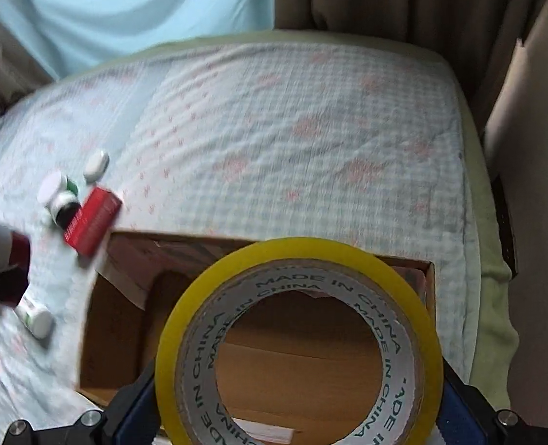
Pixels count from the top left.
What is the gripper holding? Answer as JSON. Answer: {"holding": "roll of tape"}
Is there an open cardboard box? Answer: Yes, there is
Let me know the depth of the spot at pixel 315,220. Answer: 0.359 m.
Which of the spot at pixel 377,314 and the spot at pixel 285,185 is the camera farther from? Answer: The spot at pixel 285,185.
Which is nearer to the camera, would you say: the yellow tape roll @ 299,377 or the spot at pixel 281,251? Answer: The spot at pixel 281,251.
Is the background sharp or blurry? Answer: slightly blurry
